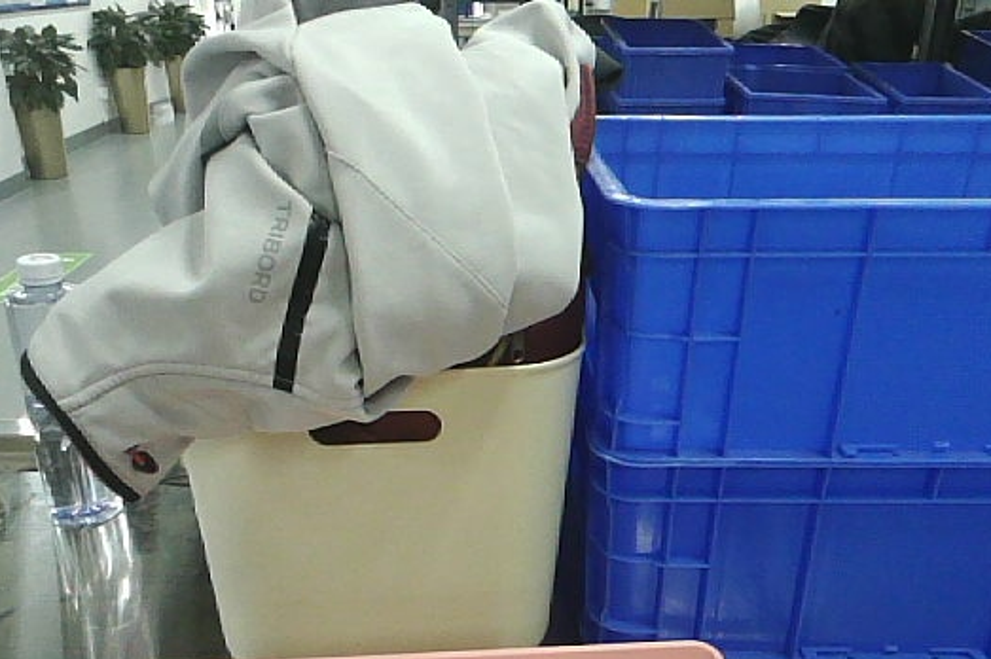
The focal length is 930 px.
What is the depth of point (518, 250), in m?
0.456
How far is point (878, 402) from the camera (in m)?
0.568
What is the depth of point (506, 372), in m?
0.541
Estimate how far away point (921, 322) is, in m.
0.546
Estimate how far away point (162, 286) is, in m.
0.427
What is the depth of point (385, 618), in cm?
61.0
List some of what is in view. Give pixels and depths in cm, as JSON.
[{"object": "cream plastic basket", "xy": [457, 538], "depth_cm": 58.6}, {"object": "grey jacket", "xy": [355, 203], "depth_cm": 41.1}, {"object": "clear water bottle", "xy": [40, 286], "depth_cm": 73.9}]
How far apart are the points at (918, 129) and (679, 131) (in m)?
0.202
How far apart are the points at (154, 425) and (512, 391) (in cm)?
19.9
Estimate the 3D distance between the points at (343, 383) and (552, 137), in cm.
18.1
